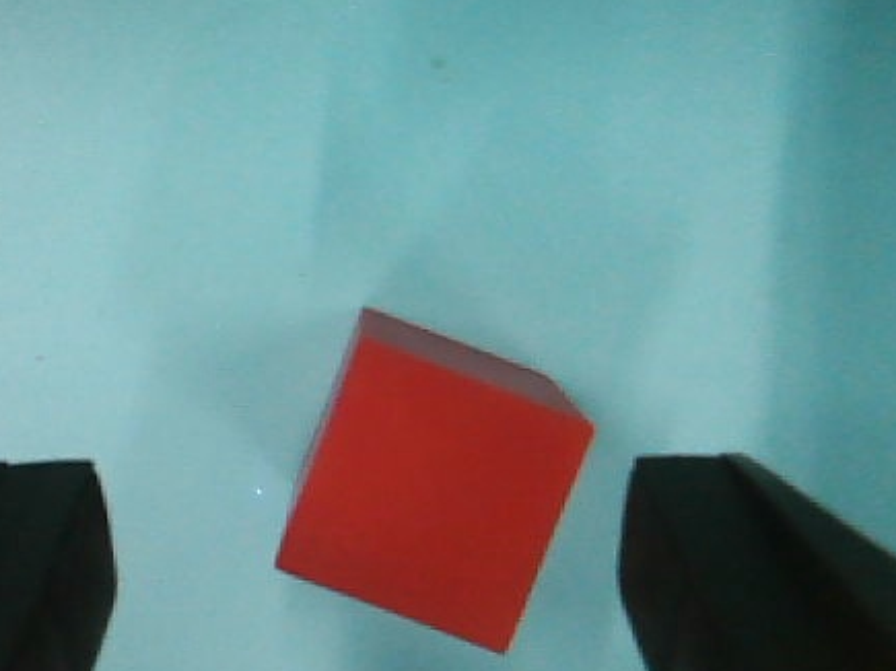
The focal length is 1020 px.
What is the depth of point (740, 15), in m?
0.178
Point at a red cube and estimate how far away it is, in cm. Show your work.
Pixel: (445, 453)
Edge pixels: (317, 436), (554, 525)
Span in pixels = sqrt((554 - 317)**2 + (525 - 436)**2) = 253 px
True span ~ 3.7 cm
Distance from the camera = focal length * true span / span in pixels = 1020 * 3.7 / 253 = 14.9 cm
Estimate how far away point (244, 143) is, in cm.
18.2
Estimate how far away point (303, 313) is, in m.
0.183
